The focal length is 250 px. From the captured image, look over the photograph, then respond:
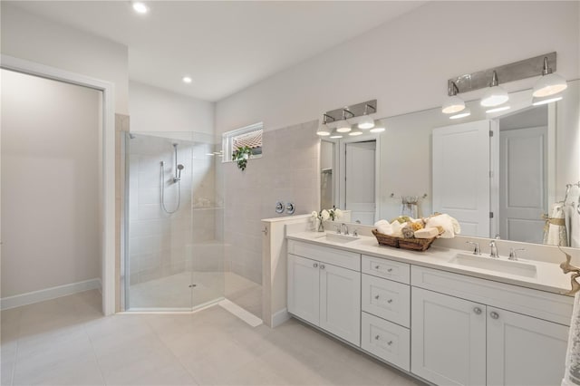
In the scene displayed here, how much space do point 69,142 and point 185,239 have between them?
6.37ft

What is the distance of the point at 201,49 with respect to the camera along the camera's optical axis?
2744 mm

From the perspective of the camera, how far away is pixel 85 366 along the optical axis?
1825 millimetres

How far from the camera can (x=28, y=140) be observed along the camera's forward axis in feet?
9.32

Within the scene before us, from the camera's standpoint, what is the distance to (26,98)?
112 inches

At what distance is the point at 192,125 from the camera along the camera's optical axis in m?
4.20

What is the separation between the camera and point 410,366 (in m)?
1.65

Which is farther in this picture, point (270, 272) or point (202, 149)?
point (202, 149)

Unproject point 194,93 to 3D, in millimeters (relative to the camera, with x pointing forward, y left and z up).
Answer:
(4020, 1559, 1618)

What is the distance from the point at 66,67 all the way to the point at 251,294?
307 centimetres

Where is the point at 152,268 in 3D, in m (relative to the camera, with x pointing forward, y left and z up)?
(2.96, 1.65, -0.91)

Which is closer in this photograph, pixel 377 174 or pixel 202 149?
pixel 377 174

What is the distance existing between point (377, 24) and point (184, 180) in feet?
8.61

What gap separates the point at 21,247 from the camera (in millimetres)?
2799

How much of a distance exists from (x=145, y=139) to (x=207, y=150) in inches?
27.1

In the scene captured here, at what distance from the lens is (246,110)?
3768 millimetres

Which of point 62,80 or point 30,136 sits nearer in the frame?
point 62,80

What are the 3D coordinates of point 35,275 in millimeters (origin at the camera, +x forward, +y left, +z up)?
(2861, 2951, -963)

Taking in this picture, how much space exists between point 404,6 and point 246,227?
312cm

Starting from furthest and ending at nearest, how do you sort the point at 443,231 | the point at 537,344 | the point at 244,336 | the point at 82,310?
1. the point at 82,310
2. the point at 244,336
3. the point at 443,231
4. the point at 537,344

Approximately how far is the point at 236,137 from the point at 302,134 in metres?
1.62

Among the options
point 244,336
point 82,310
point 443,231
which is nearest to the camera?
point 443,231

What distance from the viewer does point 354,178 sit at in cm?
255
